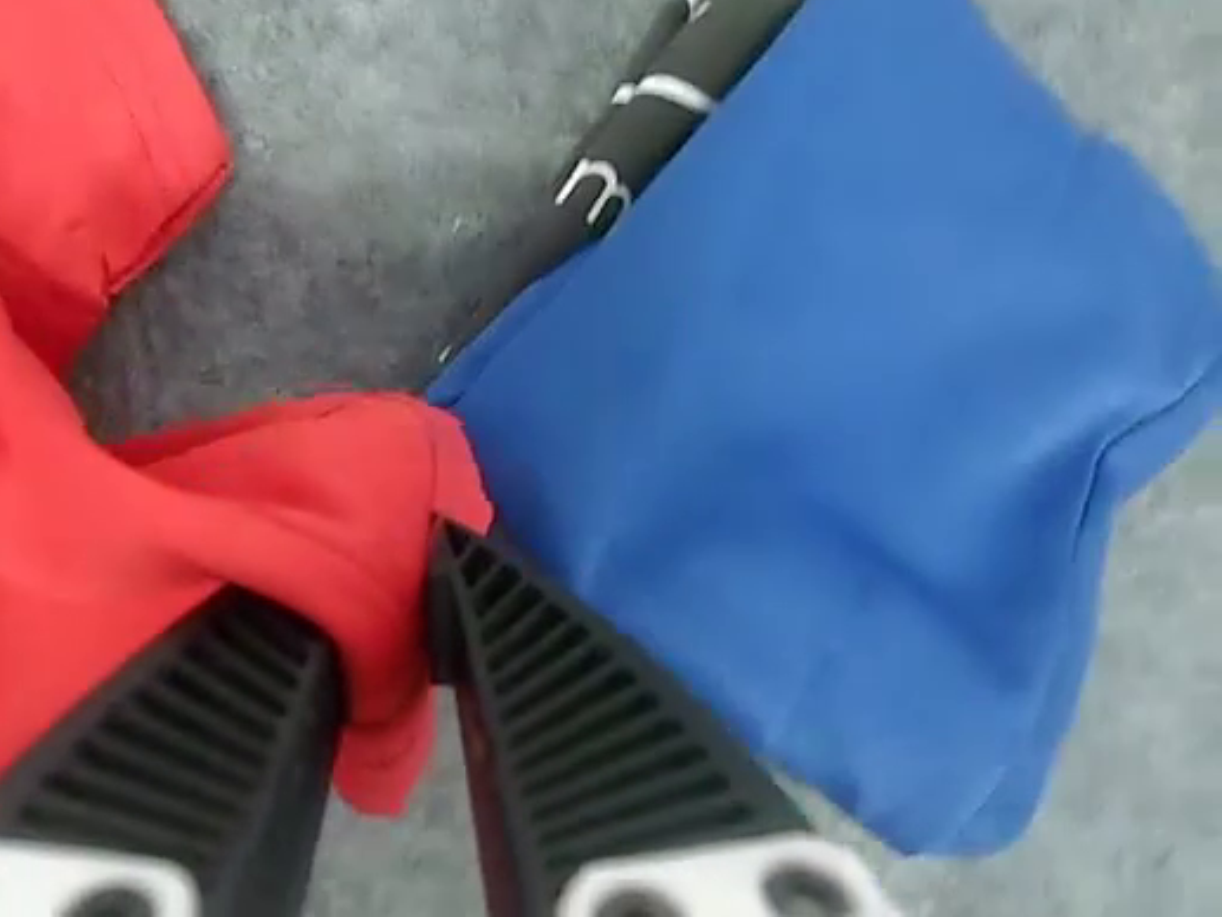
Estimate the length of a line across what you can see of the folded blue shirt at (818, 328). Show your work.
Actual size ≈ 13.3 cm
Edges: (659, 176), (1097, 594)
Size in the image = √((1097 − 659)² + (594 − 176)²) = 605 px
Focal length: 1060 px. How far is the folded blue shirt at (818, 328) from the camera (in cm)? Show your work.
Depth = focal length × actual size ÷ size in the image = 1060 × 13.3 ÷ 605 = 23.3 cm
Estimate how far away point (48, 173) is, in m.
0.20
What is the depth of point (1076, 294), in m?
0.25
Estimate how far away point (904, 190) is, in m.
0.24
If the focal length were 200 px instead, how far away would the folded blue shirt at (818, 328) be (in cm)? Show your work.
Depth = focal length × actual size ÷ size in the image = 200 × 13.3 ÷ 605 = 4.4 cm
